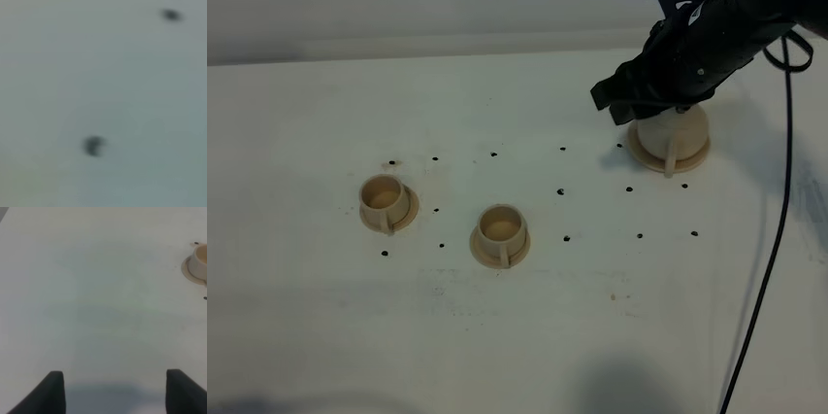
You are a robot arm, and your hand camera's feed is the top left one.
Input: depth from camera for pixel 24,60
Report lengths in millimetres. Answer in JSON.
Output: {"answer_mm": 311}
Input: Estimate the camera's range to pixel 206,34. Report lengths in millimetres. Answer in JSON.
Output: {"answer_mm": 293}
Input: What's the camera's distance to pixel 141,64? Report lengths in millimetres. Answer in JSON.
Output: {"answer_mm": 298}
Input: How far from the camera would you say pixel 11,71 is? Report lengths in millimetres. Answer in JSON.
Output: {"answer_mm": 311}
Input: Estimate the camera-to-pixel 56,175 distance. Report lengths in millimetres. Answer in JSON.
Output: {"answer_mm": 298}
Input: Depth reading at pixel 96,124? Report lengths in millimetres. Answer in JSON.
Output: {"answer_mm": 298}
